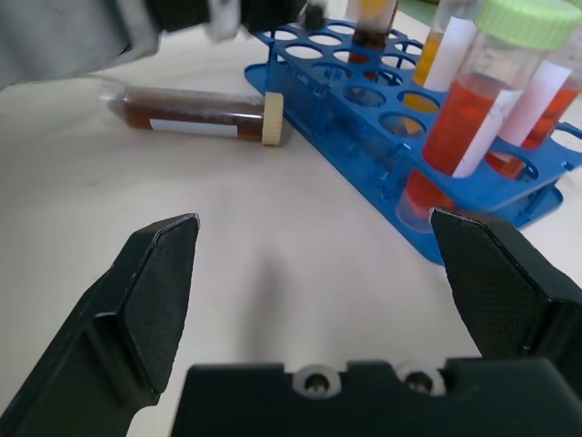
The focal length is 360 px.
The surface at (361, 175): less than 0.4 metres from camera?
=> Yep
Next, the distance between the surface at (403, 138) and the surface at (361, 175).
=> Close to 0.045 metres.
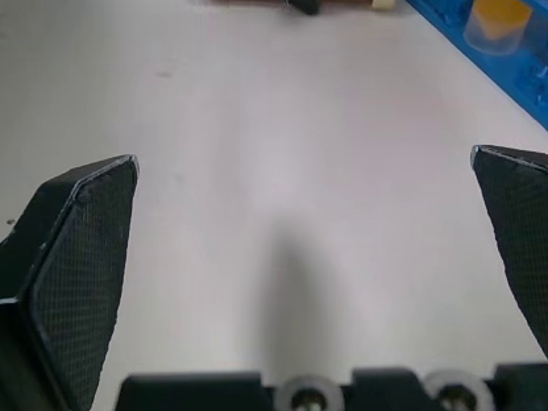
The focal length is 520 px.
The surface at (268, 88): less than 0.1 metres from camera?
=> Nope
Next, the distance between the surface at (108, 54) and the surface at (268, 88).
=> Close to 0.079 metres.
